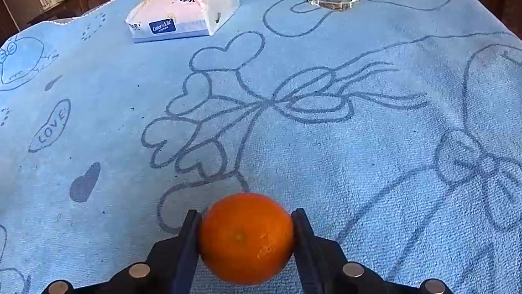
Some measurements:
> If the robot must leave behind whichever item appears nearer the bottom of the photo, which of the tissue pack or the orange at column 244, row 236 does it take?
the tissue pack
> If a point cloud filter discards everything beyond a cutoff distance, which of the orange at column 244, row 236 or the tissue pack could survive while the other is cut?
the orange
